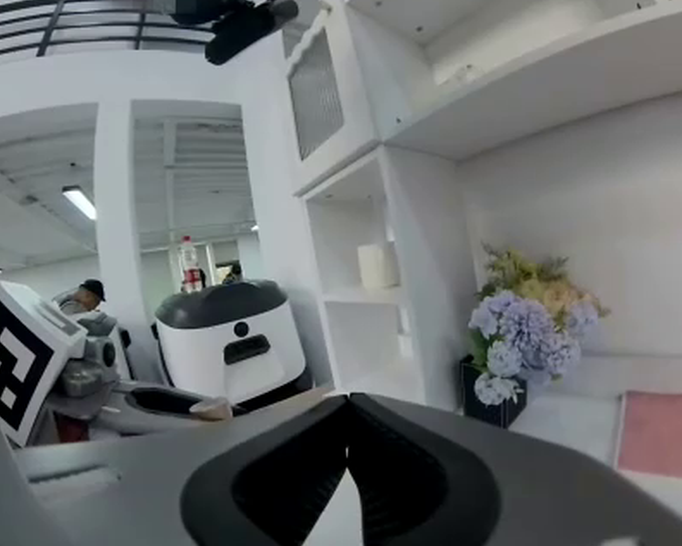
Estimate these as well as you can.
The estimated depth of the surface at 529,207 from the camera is 16.3 inches.
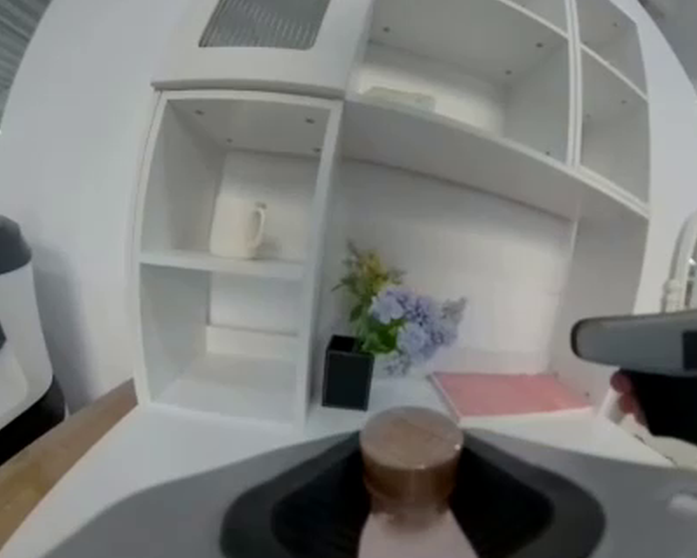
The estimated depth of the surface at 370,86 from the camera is 21.7 inches.
